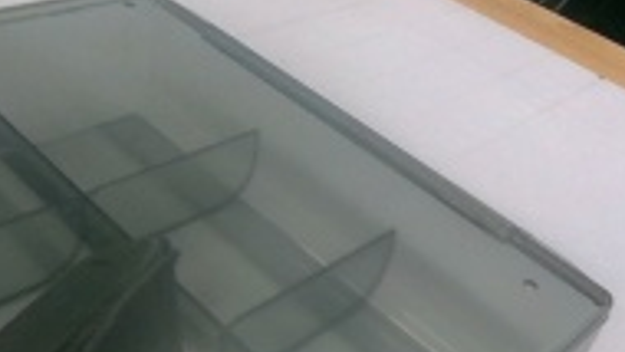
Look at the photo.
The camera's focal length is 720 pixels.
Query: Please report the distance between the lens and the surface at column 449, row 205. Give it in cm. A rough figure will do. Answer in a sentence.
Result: Along the camera's viewing axis, the surface at column 449, row 205 is 18 centimetres out.
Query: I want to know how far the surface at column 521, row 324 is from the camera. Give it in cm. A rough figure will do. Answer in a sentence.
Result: From the viewpoint of this photo, the surface at column 521, row 324 is 17 centimetres away.
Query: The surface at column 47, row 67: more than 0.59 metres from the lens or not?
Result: No
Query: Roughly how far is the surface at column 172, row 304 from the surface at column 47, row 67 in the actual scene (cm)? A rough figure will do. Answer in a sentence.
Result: Going straight from the surface at column 172, row 304 to the surface at column 47, row 67 covers 16 centimetres.
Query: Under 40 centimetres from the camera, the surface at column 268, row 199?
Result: Yes
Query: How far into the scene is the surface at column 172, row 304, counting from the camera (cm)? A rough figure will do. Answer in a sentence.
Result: The surface at column 172, row 304 sits 10 centimetres from the camera.
